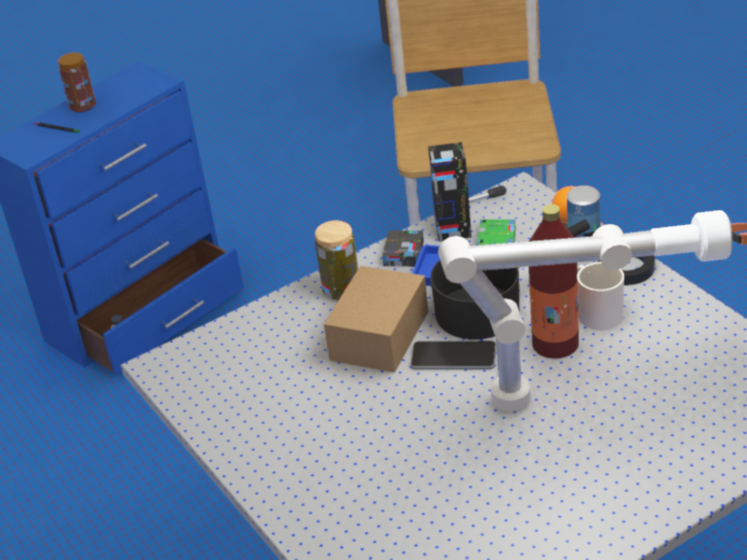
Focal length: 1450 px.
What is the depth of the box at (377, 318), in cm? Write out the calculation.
Physical span ~ 17.6 cm
Opposite edges: (332, 310), (419, 326)
Span in pixels = sqrt((419 - 332)**2 + (326 - 310)**2) = 88 px
Distance = focal length * physical span / span in pixels = 1450 * 17.6 / 88 = 290.0 cm
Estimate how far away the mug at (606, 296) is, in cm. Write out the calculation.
Physical span ~ 8.3 cm
Opposite edges: (578, 296), (623, 296)
Span in pixels = 623 - 578 = 45 px
Distance = focal length * physical span / span in pixels = 1450 * 8.3 / 45 = 267.4 cm
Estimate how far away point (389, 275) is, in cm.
281.1
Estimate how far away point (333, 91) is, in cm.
516.8
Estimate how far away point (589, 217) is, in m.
2.904
